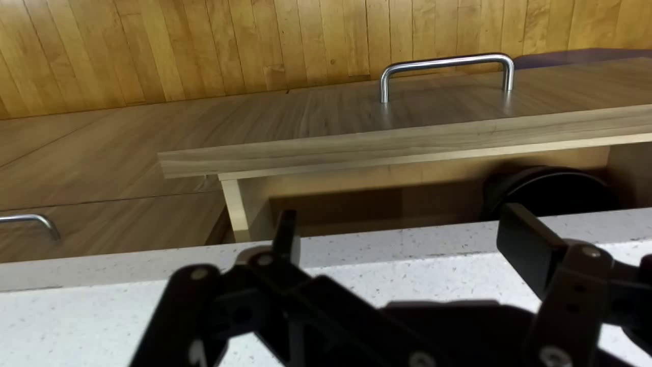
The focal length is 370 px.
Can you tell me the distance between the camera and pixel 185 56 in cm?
99.9

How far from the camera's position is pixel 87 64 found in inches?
39.80

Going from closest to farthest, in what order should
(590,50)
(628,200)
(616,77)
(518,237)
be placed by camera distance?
(518,237) < (616,77) < (628,200) < (590,50)

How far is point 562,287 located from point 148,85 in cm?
113.0

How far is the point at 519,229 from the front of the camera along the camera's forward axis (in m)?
0.14

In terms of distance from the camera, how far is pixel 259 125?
0.946 ft

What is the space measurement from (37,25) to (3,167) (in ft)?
1.90

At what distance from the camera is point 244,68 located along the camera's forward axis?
100.9 centimetres

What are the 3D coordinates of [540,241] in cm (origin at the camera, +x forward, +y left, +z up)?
(12.6, -7.1, -2.1)

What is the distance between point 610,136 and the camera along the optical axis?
24.5cm

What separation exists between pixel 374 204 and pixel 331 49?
0.70 m

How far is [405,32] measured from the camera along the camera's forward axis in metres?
0.97

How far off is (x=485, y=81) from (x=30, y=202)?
0.54 metres

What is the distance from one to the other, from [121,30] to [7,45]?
31.8 centimetres

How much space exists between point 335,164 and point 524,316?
6.98 inches

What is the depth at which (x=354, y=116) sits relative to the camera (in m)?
0.28

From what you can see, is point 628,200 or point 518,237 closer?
point 518,237

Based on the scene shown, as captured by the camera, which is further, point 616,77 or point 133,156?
point 133,156

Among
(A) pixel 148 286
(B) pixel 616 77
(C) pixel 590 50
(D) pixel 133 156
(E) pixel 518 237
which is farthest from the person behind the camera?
(C) pixel 590 50

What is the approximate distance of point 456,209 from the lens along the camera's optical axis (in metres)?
0.39

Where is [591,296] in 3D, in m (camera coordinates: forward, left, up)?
(0.086, -0.061, -0.027)

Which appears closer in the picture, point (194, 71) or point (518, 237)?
point (518, 237)

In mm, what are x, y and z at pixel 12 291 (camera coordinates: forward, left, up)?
(248, 212, -75)
